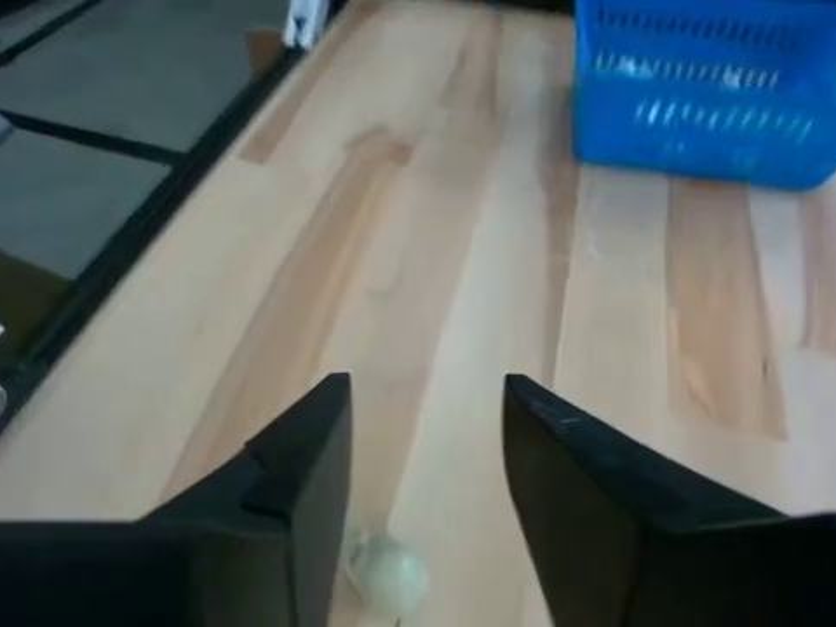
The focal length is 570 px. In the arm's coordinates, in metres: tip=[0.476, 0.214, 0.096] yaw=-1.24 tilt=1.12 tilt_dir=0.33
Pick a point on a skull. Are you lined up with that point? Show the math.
Skull: at (387, 572)
Spot straight below the gripper: (421, 557)
Error right in the image: about -0.010 m
Error up in the image: about -0.005 m
Image right, in the arm's axes = (cos(yaw), sin(yaw)) = (cos(-1.24), sin(-1.24)) = (0.325, -0.946)
Image up, in the arm's axes = (-sin(yaw), cos(yaw)) = (0.946, 0.325)
Move = error right * image right + error up * image up = -0.010 * (0.325, -0.946) + (-0.005) * (0.946, 0.325) = (-0.008, 0.008) m
Target = tip + move = (0.476, 0.214) + (-0.008, 0.008) = (0.468, 0.222) m
Distance to move = sqrt((-0.008)^2 + 0.008^2) = 0.011 m
Lined up (within 0.02 m)? 0.011 < 0.02, so yes
